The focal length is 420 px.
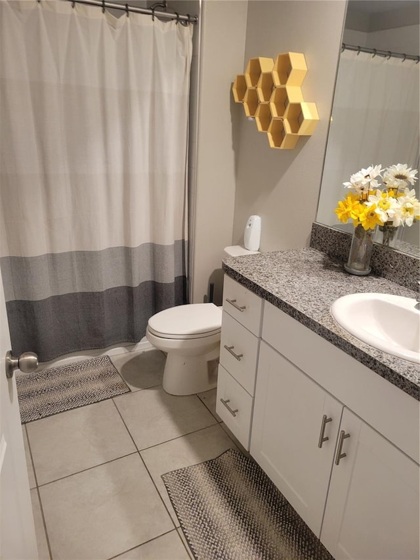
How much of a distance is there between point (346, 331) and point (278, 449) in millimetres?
615

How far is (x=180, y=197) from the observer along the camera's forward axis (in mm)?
2498

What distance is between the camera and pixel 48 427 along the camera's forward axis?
6.81ft

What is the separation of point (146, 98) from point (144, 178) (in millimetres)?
411

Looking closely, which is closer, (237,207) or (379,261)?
(379,261)

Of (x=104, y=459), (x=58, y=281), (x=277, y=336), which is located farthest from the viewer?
(x=58, y=281)

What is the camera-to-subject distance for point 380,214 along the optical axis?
149 centimetres

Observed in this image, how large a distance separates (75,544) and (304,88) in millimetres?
2096

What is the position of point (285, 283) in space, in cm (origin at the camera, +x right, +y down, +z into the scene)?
(27, 1, 153)

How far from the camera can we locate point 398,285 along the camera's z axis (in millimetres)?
1592

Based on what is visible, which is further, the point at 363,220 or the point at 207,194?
the point at 207,194

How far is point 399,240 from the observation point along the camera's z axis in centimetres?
161

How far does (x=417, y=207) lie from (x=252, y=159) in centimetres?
111

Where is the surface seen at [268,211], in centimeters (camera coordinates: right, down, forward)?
(32, -38, 231)

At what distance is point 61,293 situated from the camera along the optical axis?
7.75 feet

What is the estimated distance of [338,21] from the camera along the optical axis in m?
1.71

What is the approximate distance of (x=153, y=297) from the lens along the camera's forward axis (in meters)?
2.64

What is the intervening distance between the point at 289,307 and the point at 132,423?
1.19 m

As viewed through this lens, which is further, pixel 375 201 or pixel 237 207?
pixel 237 207

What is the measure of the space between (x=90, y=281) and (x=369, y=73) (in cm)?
171

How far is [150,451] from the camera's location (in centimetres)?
195

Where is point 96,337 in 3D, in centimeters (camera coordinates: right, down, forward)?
(-69, 35, 255)

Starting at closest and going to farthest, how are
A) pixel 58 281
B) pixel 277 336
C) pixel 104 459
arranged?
pixel 277 336, pixel 104 459, pixel 58 281
